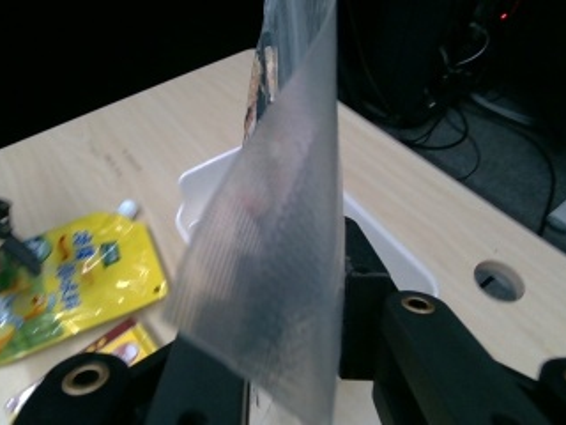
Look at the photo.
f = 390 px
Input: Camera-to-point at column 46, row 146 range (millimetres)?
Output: 534 mm or so.
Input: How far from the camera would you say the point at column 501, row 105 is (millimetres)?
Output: About 1688 mm from the camera.
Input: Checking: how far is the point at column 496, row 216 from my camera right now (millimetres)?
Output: Depth: 474 mm.
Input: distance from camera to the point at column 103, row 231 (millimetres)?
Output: 426 mm, roughly.
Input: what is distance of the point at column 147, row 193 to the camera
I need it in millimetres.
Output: The camera is 481 mm from the point at column 147, row 193.
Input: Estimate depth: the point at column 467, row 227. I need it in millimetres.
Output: Estimated at 463 mm.
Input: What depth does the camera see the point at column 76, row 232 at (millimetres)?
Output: Roughly 425 mm.
